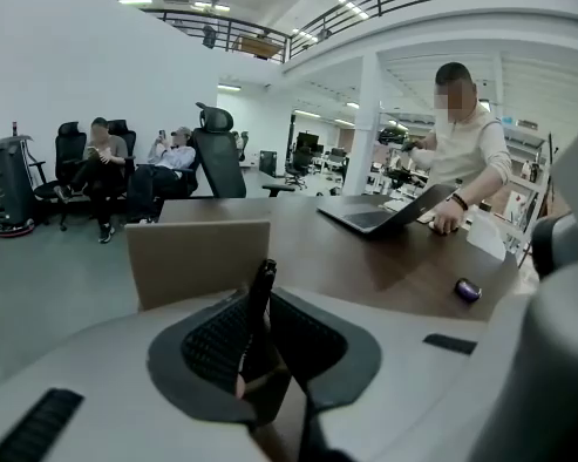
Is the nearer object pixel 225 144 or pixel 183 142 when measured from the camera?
pixel 225 144

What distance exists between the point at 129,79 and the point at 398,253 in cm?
267.6

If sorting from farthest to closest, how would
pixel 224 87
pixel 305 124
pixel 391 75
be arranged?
pixel 305 124 → pixel 224 87 → pixel 391 75

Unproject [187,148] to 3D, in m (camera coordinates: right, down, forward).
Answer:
(-1.093, -0.883, 1.569)

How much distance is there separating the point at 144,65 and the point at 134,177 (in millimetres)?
1468

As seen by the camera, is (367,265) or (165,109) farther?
(165,109)

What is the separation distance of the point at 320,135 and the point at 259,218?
20.963 ft

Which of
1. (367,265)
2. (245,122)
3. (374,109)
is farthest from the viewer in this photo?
(245,122)

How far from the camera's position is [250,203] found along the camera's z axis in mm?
588

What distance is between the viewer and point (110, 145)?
1.04m

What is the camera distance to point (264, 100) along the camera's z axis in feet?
12.94

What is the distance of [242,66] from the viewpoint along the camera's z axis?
2.64m

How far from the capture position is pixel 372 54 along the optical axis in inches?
59.97

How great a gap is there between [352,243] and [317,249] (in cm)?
11.0

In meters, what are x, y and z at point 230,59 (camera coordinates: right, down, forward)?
(-1.071, -3.481, 2.444)

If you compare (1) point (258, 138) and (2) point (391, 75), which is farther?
(1) point (258, 138)

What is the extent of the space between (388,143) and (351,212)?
71.57 inches

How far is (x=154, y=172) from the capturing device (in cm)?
121.7

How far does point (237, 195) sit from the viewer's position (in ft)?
3.39

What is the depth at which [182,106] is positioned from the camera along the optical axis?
1.51 m

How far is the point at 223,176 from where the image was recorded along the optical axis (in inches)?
34.39

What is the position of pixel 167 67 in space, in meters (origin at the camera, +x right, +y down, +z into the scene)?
(-1.340, -1.854, 1.185)

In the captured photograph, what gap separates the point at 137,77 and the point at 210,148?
178.9 centimetres
